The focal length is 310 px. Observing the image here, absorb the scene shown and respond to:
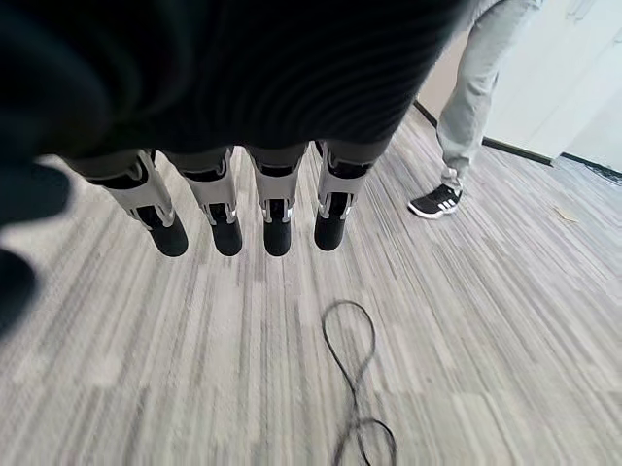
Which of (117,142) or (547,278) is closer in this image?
(117,142)

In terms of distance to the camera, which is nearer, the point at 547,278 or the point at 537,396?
the point at 537,396

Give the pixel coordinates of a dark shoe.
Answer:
(436, 203)

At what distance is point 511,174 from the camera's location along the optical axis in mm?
1658

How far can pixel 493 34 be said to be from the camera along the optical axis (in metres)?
0.847

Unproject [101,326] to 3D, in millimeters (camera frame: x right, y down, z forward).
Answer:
(-326, 131, 519)

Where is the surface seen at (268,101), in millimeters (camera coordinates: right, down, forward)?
(-5, -30, 62)

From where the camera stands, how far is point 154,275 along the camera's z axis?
61.9 cm

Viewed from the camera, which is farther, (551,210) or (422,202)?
(551,210)

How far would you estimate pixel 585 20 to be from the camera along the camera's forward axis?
5.102 feet

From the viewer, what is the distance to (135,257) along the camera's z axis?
0.638 metres

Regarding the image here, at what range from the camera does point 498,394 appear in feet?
2.055

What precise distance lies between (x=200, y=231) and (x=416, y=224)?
2.311 feet

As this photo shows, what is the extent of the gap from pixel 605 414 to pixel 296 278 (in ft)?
2.471

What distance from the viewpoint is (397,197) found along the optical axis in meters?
1.119

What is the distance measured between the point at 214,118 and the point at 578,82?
101.65 inches

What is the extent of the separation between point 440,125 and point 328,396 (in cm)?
97.7

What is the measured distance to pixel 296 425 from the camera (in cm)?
48.7
